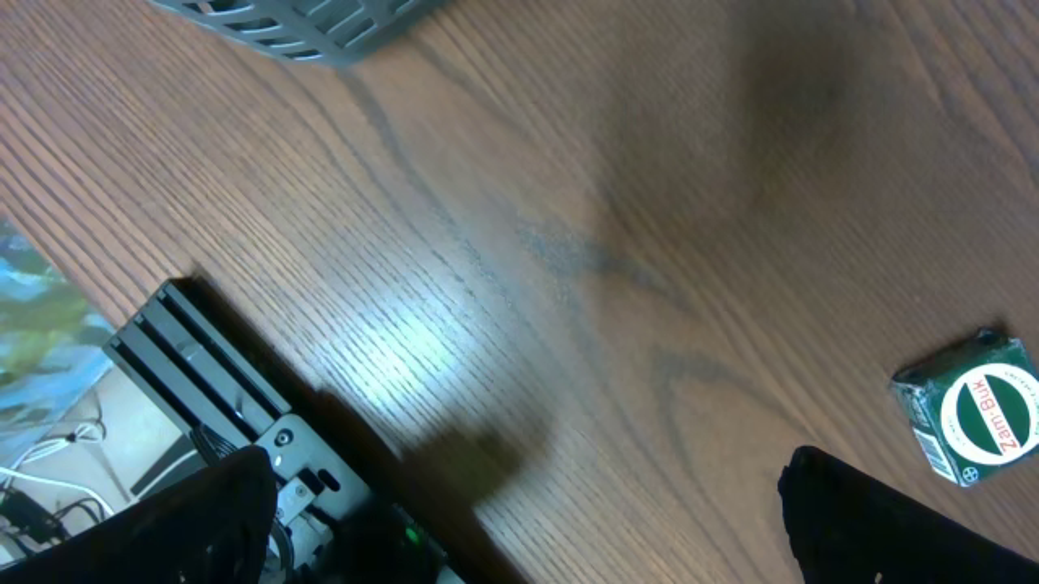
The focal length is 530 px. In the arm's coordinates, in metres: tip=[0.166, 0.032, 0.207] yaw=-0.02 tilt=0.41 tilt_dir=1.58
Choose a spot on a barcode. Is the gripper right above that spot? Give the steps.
Barcode: at (929, 443)
Where the gripper would land: (527, 330)
Gap right in the picture ~ 0.230 m
Gap up in the picture ~ -0.060 m
Picture right, in the arm's axes = (cos(yaw), sin(yaw)) = (cos(-0.02), sin(-0.02)) = (1.000, -0.020)
Picture up, in the arm's axes = (-sin(yaw), cos(yaw)) = (0.020, 1.000)
Move = gap right * picture right + gap up * picture up = 0.230 * (1.000, -0.020) + (-0.060) * (0.020, 1.000) = (0.229, -0.065) m
New position = tip + move = (0.166, 0.032) + (0.229, -0.065) = (0.395, -0.033) m
Distance to move = sqrt(0.229**2 + (-0.065)**2) = 0.238 m
Lined up (within 0.02 m)? 0.238 >= 0.02, so no
